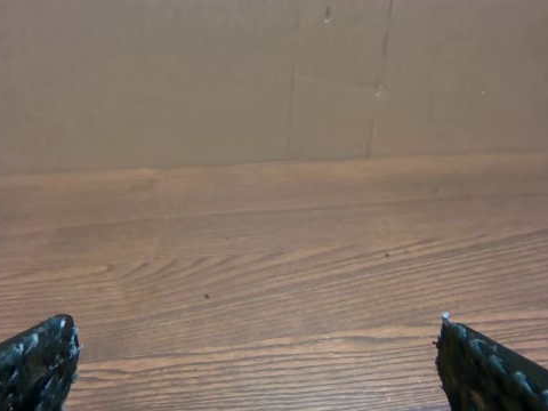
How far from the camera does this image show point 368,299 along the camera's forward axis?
0.353 m

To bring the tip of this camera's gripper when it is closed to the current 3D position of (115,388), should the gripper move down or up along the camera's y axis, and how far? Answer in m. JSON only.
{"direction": "down", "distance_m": 0.099}

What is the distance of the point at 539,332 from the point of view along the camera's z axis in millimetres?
325

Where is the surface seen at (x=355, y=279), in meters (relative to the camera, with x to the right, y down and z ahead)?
(0.082, 0.074, 0.377)

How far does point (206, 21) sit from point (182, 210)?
27.3 centimetres

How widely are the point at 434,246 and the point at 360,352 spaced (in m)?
0.189

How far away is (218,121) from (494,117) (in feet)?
1.643

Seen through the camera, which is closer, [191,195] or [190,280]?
[190,280]

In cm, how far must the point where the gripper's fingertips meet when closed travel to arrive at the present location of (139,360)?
23.2

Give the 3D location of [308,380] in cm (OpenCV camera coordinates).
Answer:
(2.6, 13.0, 27.6)

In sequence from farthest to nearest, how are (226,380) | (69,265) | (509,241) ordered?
(509,241), (69,265), (226,380)

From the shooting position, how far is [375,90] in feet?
2.027

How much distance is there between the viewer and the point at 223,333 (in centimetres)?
31.1

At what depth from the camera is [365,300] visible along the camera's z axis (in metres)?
0.351

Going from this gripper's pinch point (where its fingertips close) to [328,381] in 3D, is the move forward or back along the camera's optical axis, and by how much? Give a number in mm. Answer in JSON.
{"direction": "forward", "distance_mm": 180}

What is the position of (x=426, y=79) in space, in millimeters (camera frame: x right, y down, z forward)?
(254, -211, 625)

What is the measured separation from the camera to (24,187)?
52.5 centimetres

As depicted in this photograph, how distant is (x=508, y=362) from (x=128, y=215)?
46.2 centimetres

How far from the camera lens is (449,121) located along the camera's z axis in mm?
669

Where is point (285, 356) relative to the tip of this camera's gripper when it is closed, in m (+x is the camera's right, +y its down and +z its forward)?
(0.013, 0.086, 0.198)

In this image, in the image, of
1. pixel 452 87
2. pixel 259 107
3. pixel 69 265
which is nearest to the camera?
pixel 69 265

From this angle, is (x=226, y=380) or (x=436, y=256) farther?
(x=436, y=256)

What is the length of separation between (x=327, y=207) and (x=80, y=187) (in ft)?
1.166

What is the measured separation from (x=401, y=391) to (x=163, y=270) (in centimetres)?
24.3

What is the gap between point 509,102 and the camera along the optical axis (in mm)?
673

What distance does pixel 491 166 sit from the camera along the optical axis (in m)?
0.647

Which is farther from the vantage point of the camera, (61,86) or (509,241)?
(61,86)
